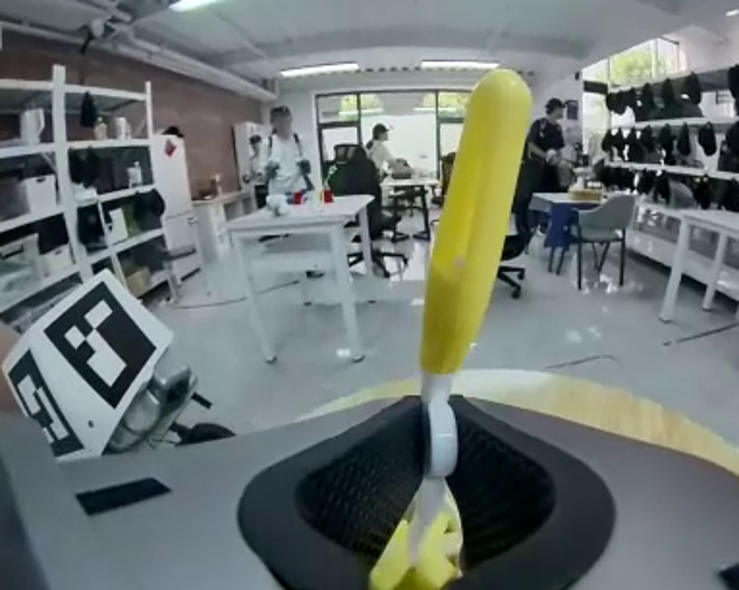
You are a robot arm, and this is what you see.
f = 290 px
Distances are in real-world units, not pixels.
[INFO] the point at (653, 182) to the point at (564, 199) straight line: 1.02 metres.
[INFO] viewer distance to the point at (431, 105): 4.39 metres.
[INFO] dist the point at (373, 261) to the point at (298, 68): 3.31 metres.
